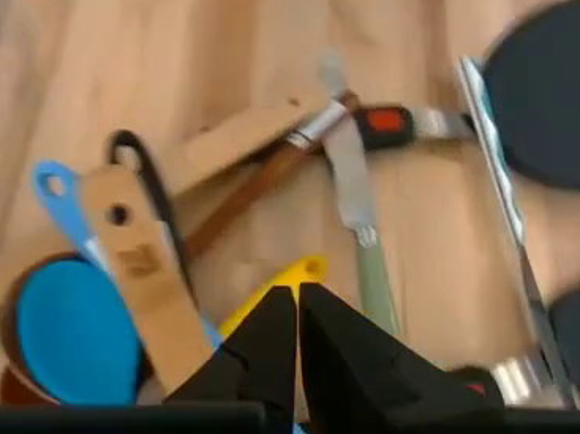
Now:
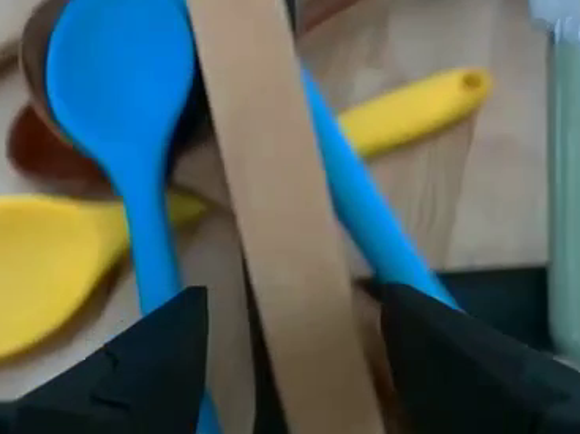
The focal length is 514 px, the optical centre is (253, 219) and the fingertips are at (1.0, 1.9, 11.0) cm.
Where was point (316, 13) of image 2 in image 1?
[199, 244]
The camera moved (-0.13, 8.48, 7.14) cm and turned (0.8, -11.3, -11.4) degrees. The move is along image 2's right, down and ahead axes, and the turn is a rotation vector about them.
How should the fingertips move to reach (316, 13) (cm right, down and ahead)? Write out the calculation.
Same point in image 1: (199, 244)
Lens distortion: small
Without the rotation = (199, 244) rotated by (-0.8, 11.3, 11.4) degrees = (295, 250)
Disparity in y = 250 - 13 = 237 px
Pixels from centre = 250 - 219 = 31 px
Depth = (focal length * move down - pixels from centre * move ahead) / disparity = (514 * 8.48 - 31 * 7.14) / 237 = (4358.72 - 221.34) / 237 = 4137.38 / 237 = 17.5 cm
Right of the camera = (x - centre x) * depth / focal length = (316 - 253) * 17.5 / 514 = 2.1 cm
Down from the camera = (y - centre y) * depth / focal length = (13 - 219) * 17.5 / 514 = -7.0 cm
From the fingertips = (right, down, depth) - fingertips = (2.1, -7.0, 17.5) - (1.0, 1.9, 11.0) = (1.1, -8.9, 6.5) cm
Is that point where the fingertips would close? no
